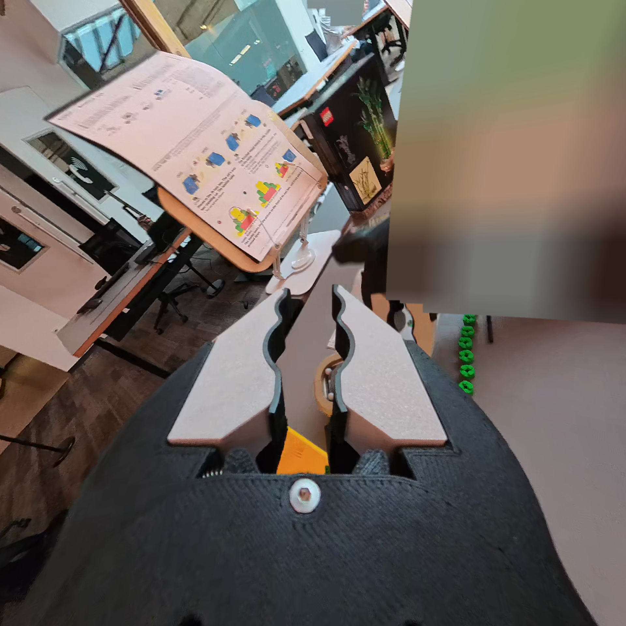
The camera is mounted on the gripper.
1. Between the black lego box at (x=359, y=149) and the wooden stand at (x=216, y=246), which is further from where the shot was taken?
the black lego box
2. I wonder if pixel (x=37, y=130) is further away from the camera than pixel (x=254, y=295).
yes
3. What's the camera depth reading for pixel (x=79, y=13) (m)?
2.89 m
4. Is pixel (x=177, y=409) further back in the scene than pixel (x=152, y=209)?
no
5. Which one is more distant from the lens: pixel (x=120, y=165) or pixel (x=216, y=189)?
pixel (x=120, y=165)
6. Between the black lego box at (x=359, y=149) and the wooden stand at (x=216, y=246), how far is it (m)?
0.39 m
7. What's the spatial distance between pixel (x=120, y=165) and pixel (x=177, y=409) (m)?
5.11 m
